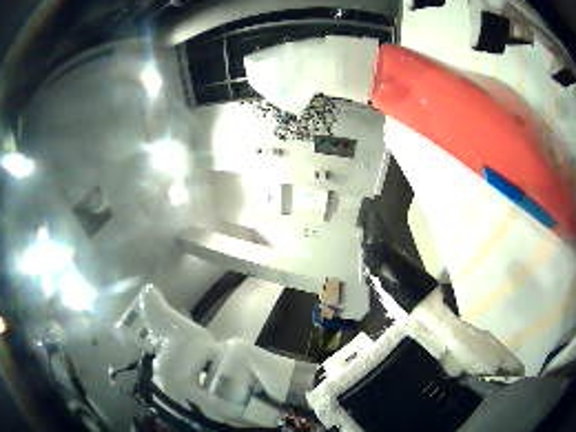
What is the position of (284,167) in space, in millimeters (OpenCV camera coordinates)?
(-80, -984, 3342)

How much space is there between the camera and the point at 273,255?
3.319 m

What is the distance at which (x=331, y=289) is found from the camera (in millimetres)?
2542

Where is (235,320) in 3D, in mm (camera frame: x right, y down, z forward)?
(-1403, 2653, 3844)

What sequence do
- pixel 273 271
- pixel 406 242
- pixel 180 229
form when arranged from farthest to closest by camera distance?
1. pixel 180 229
2. pixel 273 271
3. pixel 406 242

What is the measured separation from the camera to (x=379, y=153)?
2.607 m

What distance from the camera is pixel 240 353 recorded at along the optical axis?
265mm

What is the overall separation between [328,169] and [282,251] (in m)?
1.878

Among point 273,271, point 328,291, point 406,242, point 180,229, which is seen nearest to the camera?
point 406,242

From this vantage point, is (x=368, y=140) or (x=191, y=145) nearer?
(x=368, y=140)

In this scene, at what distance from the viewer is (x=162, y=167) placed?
10.160ft

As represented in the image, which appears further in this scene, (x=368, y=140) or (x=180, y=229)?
(x=180, y=229)

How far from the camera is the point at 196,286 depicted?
4339 millimetres

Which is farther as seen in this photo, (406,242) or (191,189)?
(191,189)

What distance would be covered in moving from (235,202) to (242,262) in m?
1.736

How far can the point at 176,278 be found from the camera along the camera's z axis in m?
3.703

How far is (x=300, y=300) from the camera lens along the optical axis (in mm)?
4442

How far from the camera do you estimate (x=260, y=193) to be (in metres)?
4.049

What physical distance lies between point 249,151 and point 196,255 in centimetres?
278.8

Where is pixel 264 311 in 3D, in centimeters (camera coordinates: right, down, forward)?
(-66.4, 249.5, 407.2)

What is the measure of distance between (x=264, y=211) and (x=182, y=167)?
226.8cm

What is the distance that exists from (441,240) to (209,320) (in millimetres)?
5256

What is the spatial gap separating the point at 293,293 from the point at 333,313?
96.99 inches
